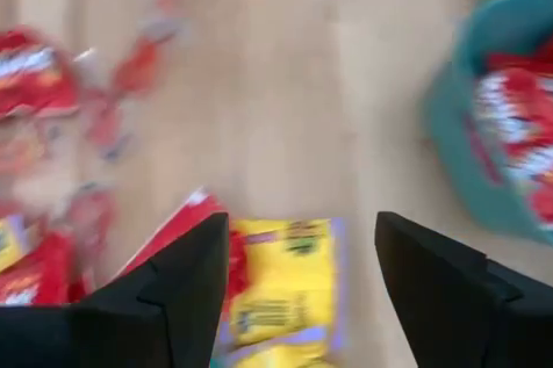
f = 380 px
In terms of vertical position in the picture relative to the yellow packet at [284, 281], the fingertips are further up.
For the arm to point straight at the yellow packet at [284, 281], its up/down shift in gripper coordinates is 3.8 in down.
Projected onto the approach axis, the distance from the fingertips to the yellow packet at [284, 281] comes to 3.9 in.
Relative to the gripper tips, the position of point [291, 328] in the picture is lower.
